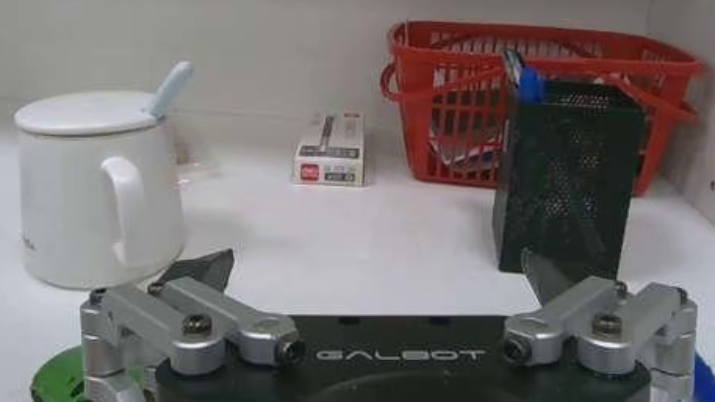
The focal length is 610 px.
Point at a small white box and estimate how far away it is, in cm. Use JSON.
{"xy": [330, 149], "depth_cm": 52.5}
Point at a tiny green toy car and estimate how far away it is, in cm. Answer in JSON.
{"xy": [55, 390], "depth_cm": 24.5}
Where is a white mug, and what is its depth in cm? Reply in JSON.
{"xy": [100, 207], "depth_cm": 32.9}
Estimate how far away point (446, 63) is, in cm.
46.6
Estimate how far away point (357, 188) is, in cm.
50.0
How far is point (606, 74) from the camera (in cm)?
45.2
